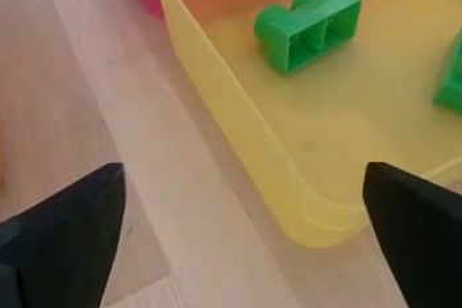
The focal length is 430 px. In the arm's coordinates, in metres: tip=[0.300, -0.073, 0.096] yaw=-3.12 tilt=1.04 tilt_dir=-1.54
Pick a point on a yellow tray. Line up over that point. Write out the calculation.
Yellow tray: at (308, 212)
Where the gripper would land: (229, 296)
Error right in the image ≈ 0.029 m
Error up in the image ≈ 0.017 m
Image right, in the arm's axes = (cos(yaw), sin(yaw)) = (cos(-3.12), sin(-3.12)) = (-1.000, -0.022)
Image up, in the arm's axes = (-sin(yaw), cos(yaw)) = (0.022, -1.000)
Move = error right × image right + error up × image up = 0.029 × (-1.000, -0.022) + 0.017 × (0.022, -1.000) = (-0.029, -0.018) m
Goal = tip + move = (0.300, -0.073) + (-0.029, -0.018) = (0.271, -0.091) m
Length of the move = √((-0.029)² + (-0.018)²) = 0.034 m
Lined up to begin with (within 0.02 m)? 0.034 ≥ 0.02, so no
